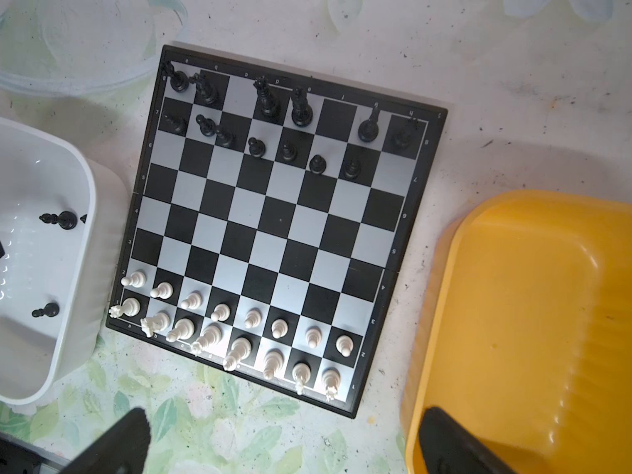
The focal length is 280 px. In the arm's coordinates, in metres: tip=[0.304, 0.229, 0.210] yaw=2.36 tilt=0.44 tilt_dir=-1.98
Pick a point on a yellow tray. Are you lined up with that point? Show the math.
Yellow tray: pixel (554, 340)
Spot straight below the gripper: (313, 306)
Error right in the picture ≈ 0.219 m
Error up in the picture ≈ -0.025 m
Picture right, in the arm's axes = (cos(yaw), sin(yaw)) = (cos(2.36), sin(2.36)) = (-0.710, 0.704)
Picture up, in the arm's axes = (-sin(yaw), cos(yaw)) = (-0.704, -0.710)
Move = error right · picture right + error up · picture up = 0.219 · (-0.710, 0.704) + (-0.025) · (-0.704, -0.710) = (-0.138, 0.172) m
Goal = tip + move = (0.304, 0.229) + (-0.138, 0.172) = (0.166, 0.401) m
Distance to move = √((-0.138)² + 0.172²) = 0.221 m
Lined up (within 0.02 m)? 0.221 ≥ 0.02, so no
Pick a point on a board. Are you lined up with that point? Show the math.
Board: pixel (285, 241)
Spot straight below the gripper: (313, 306)
Error right in the picture ≈ -0.028 m
Error up in the picture ≈ 0.060 m
Picture right, in the arm's axes = (cos(yaw), sin(yaw)) = (cos(2.36), sin(2.36)) = (-0.710, 0.704)
Picture up, in the arm's axes = (-sin(yaw), cos(yaw)) = (-0.704, -0.710)
Move = error right · picture right + error up · picture up = -0.028 · (-0.710, 0.704) + 0.060 · (-0.704, -0.710) = (-0.022, -0.062) m
Goal = tip + move = (0.304, 0.229) + (-0.022, -0.062) = (0.282, 0.167) m
Distance to move = √((-0.022)² + (-0.062)²) = 0.066 m
Lined up (within 0.02 m)? 0.066 ≥ 0.02, so no
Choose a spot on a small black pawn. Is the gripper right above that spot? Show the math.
Small black pawn: pixel (255, 144)
Spot straight below the gripper: (313, 306)
Error right in the picture ≈ -0.055 m
Error up in the picture ≈ 0.145 m
Picture right, in the arm's axes = (cos(yaw), sin(yaw)) = (cos(2.36), sin(2.36)) = (-0.710, 0.704)
Picture up, in the arm's axes = (-sin(yaw), cos(yaw)) = (-0.704, -0.710)
Move = error right · picture right + error up · picture up = -0.055 · (-0.710, 0.704) + 0.145 · (-0.704, -0.710) = (-0.063, -0.142) m
Goal = tip + move = (0.304, 0.229) + (-0.063, -0.142) = (0.241, 0.087) m
Distance to move = √((-0.063)² + (-0.142)²) = 0.155 m
Lined up (within 0.02 m)? 0.155 ≥ 0.02, so no
